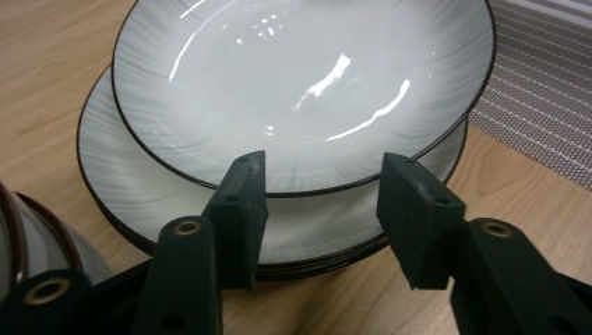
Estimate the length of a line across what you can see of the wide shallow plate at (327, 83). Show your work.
True span: about 15.9 cm
Edge pixels: (116, 98), (476, 98)
Apparent span = 476 - 116 = 360 px
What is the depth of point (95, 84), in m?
0.15
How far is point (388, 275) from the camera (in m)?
0.13
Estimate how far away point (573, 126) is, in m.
0.17
